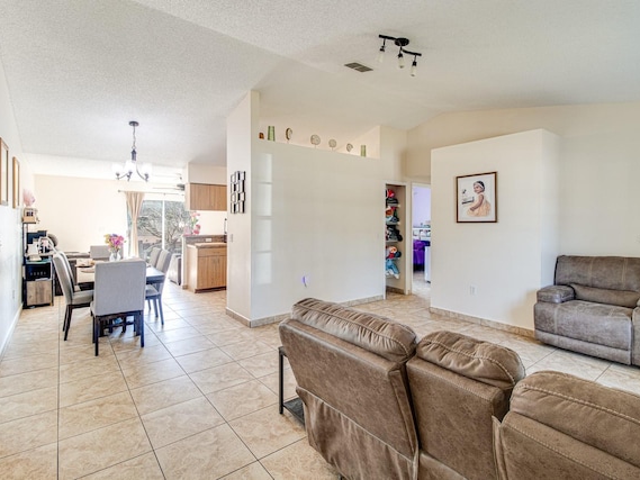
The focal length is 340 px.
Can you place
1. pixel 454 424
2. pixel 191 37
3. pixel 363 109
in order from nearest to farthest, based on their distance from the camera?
1. pixel 454 424
2. pixel 191 37
3. pixel 363 109

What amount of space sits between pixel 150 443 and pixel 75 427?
576mm

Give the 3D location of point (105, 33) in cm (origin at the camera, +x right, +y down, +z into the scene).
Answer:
(-189, -182, 299)

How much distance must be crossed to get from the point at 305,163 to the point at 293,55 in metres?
1.54

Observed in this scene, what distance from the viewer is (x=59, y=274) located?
368cm

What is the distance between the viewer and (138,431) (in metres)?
2.18

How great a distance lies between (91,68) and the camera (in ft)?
11.4

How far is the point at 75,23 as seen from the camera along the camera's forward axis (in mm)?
2847

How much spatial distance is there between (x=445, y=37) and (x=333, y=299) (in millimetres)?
3625

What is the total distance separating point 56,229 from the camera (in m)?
8.14

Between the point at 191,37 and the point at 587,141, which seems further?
the point at 587,141

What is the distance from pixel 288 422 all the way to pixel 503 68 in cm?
382

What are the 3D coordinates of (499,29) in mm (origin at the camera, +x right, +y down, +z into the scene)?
(1460, -1707, 2760)

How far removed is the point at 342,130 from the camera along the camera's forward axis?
588cm

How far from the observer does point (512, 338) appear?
3994mm

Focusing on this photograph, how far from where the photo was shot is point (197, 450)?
2.01 meters

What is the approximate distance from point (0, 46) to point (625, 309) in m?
6.39

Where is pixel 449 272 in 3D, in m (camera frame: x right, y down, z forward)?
(1.88, 0.47, 4.93)

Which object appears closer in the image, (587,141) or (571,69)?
(571,69)

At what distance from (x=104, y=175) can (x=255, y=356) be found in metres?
7.37

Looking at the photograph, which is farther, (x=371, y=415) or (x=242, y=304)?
(x=242, y=304)

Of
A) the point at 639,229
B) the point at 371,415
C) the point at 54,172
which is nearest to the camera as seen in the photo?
the point at 371,415

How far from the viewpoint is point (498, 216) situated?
4348mm
